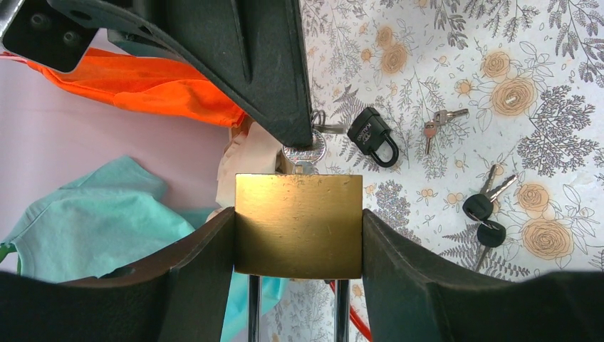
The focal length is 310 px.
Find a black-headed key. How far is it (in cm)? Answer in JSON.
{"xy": [491, 231], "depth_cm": 32.6}
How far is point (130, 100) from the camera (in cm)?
35.8
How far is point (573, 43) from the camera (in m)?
0.280
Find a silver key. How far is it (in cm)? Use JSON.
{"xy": [443, 115], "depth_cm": 37.4}
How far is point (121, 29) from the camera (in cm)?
13.7
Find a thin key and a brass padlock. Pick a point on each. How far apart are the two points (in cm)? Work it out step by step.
Thin key: at (476, 206), depth ~ 33.4 cm
Brass padlock: at (298, 210), depth ~ 12.9 cm
Difference across the image ~ 19.3 cm
Depth difference = 33.4 - 12.9 = 20.5 cm
Total distance = sqrt(difference across the image**2 + depth difference**2) = sqrt(19.3**2 + 20.5**2) = 28.2 cm
